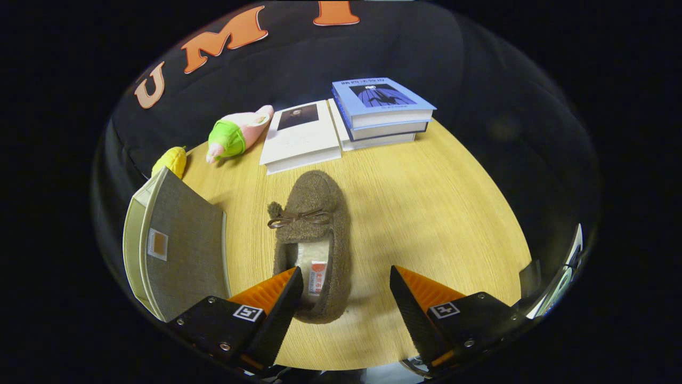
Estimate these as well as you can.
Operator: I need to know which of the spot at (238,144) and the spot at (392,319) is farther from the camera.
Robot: The more distant is the spot at (238,144).
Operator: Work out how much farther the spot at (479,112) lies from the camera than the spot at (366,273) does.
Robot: About 275 mm.
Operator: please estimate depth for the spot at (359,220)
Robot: Approximately 254 mm.
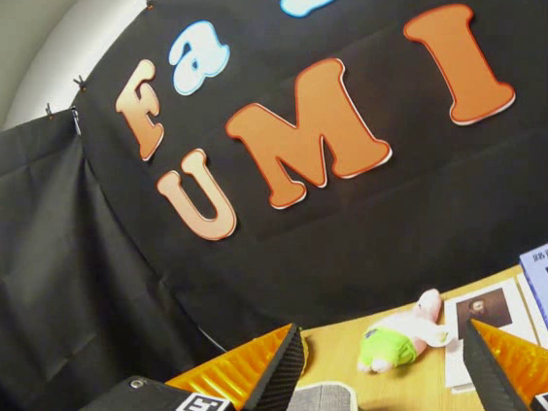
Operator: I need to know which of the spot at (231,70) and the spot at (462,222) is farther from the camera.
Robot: The more distant is the spot at (231,70).
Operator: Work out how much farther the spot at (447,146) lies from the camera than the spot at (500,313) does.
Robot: About 178 mm.
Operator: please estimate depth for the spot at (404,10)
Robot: Approximately 536 mm.
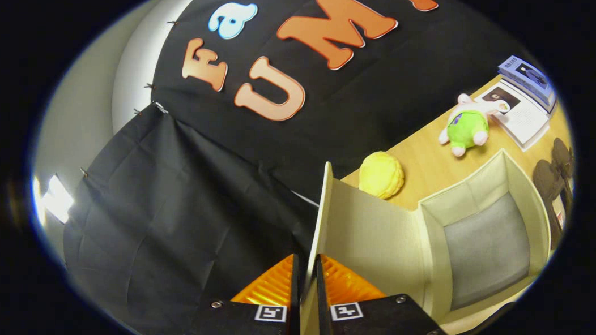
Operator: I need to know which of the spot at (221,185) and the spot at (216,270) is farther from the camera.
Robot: The more distant is the spot at (221,185).
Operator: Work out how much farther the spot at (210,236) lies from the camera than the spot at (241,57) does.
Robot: About 130 mm.
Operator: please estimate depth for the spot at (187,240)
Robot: Approximately 695 mm.
